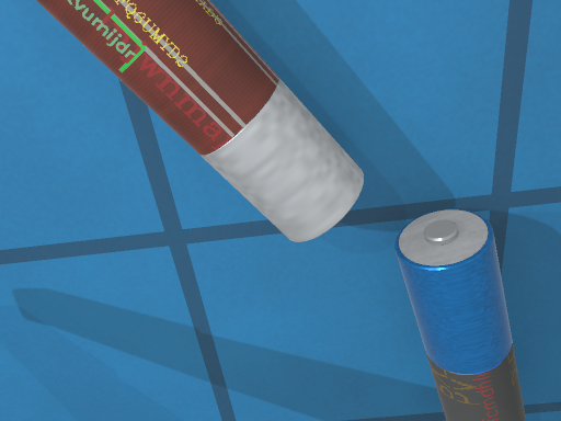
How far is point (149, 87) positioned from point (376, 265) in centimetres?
5.0

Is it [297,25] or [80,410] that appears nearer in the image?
[297,25]

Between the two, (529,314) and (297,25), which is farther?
(529,314)

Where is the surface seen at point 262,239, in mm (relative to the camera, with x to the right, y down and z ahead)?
(-3, 5, 87)

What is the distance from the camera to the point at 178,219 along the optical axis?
84 mm

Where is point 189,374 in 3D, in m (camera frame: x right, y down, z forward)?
(-0.018, 0.033, 0.104)

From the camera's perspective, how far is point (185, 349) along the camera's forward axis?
3.94 inches

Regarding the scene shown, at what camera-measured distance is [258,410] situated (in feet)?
0.36

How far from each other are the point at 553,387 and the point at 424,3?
0.08 m

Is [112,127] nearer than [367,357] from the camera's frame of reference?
Yes

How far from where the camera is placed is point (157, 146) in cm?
7.8

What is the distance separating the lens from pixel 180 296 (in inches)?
3.66

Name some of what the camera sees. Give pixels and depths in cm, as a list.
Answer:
- battery (221, 105): 5.9 cm

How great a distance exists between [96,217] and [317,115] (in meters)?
0.04

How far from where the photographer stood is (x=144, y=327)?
0.10 meters

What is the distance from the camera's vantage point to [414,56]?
0.07 metres

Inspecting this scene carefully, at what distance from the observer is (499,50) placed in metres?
0.07
